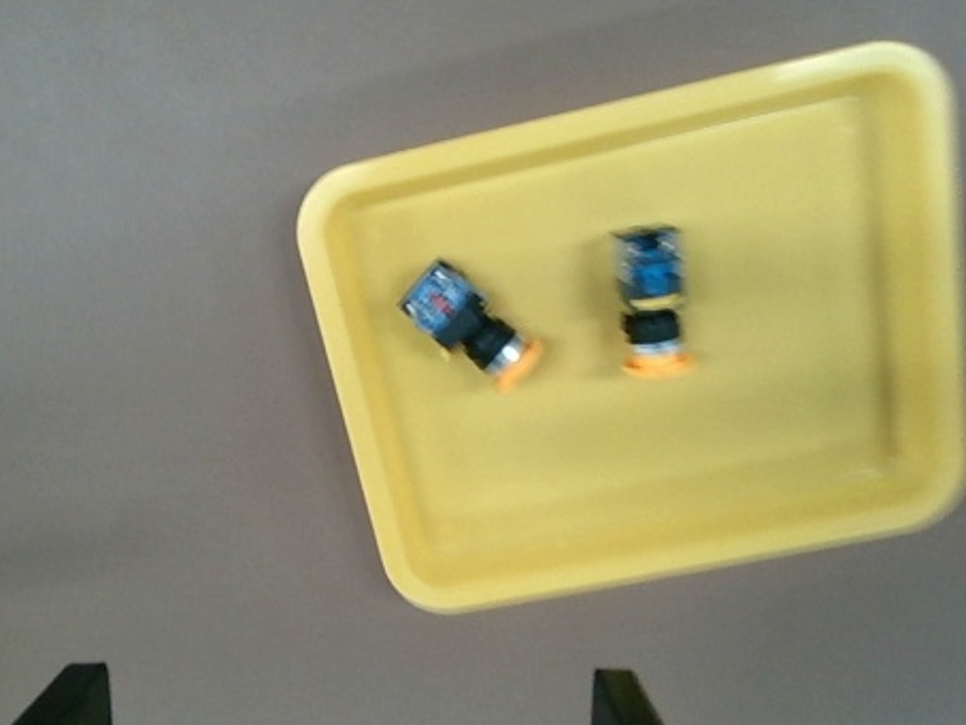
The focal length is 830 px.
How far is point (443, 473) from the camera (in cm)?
49.8
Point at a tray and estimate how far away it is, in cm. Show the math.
Location: (369, 430)
Edges: (341, 410), (959, 270)
Apparent size = √((959 - 341)² + (410 - 270)²) = 634 px
Physical size ≈ 33.5 cm
Distance from the camera = focal length · physical size / apparent size = 830 · 33.5 / 634 = 43.9 cm
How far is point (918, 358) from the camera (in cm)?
44.8
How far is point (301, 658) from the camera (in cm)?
54.1
